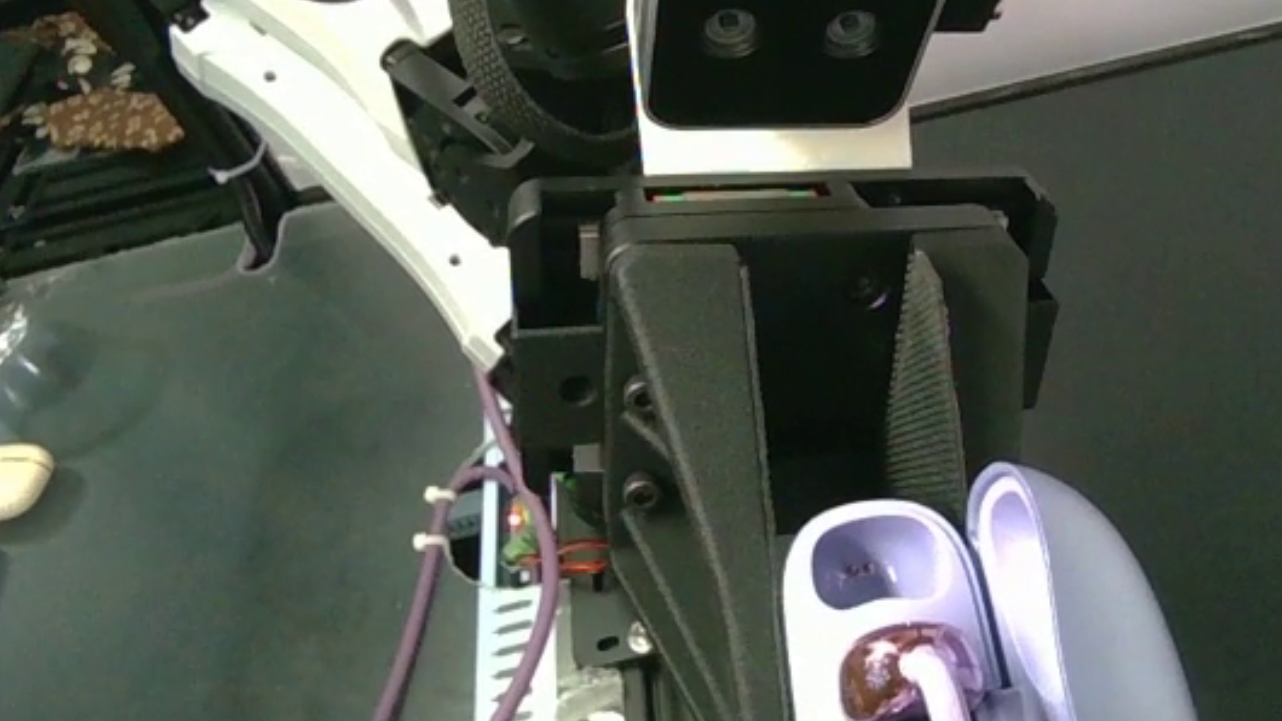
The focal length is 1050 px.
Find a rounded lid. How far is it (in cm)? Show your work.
Pixel: (1089, 649)
Opposite edges: (1005, 654), (1154, 605)
Span in the image = sqrt((1154 - 1005)^2 + (654 - 605)^2) = 157 px
Actual span ≈ 2.0 cm
Depth = focal length * actual span / span in the image = 1050 * 2.0 / 157 = 13.4 cm
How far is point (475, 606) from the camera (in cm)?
52.1
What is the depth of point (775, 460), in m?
0.186
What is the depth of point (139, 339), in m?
0.693
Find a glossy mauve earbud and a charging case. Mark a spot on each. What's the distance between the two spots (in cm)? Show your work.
Glossy mauve earbud: pixel (910, 673), depth ≈ 13.5 cm
Charging case: pixel (1038, 584), depth ≈ 13.2 cm
Offset in the image plane ≈ 2.0 cm
Depth offset = 13.5 - 13.2 = 0.3 cm
Distance = sqrt(offset in the image plane^2 + depth offset^2) = sqrt(2.0^2 + 0.3^2) = 2.0 cm
